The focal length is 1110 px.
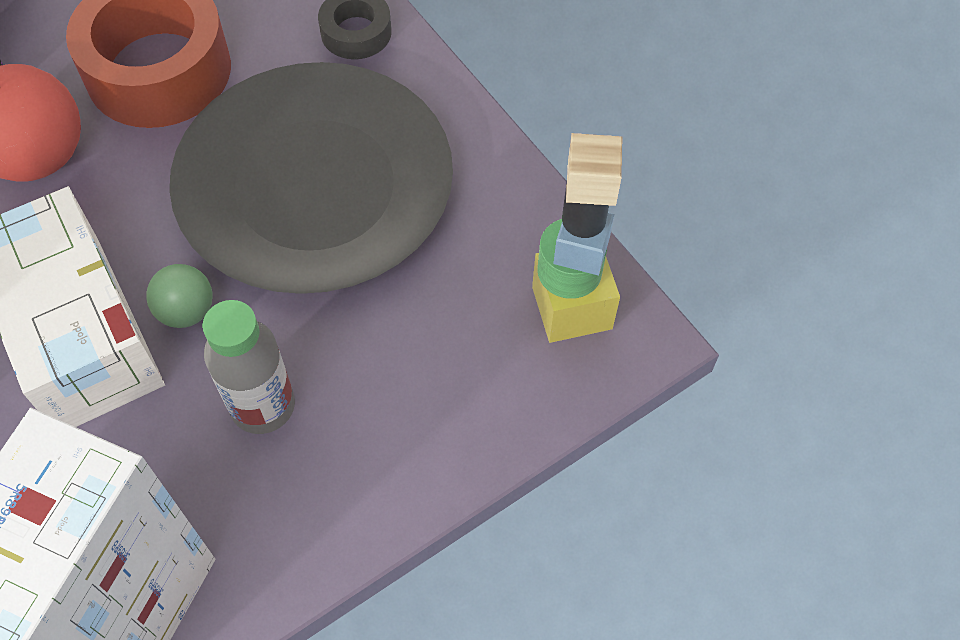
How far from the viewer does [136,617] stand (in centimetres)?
59.6

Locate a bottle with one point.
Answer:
(247, 368)

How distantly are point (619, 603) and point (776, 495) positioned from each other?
0.256m

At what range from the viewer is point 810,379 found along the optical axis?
5.019 ft

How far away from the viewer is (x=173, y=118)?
83.3cm

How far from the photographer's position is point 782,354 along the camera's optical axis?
1.548m

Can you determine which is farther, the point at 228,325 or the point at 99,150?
the point at 99,150

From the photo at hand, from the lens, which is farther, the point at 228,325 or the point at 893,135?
the point at 893,135

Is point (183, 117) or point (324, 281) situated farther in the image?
point (183, 117)

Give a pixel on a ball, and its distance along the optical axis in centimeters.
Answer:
(179, 295), 72.4 centimeters

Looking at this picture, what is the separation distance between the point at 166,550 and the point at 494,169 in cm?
37.0

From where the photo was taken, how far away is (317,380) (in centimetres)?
73.9

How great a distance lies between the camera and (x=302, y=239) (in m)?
0.787

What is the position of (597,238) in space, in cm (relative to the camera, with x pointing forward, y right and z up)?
(66.9, 7.1, 4.9)

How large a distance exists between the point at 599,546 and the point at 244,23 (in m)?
0.819

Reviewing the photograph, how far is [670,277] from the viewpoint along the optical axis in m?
1.606

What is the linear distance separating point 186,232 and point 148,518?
0.266 meters

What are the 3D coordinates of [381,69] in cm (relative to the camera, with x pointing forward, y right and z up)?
(86.6, -7.7, 19.5)

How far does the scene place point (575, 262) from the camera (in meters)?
0.683
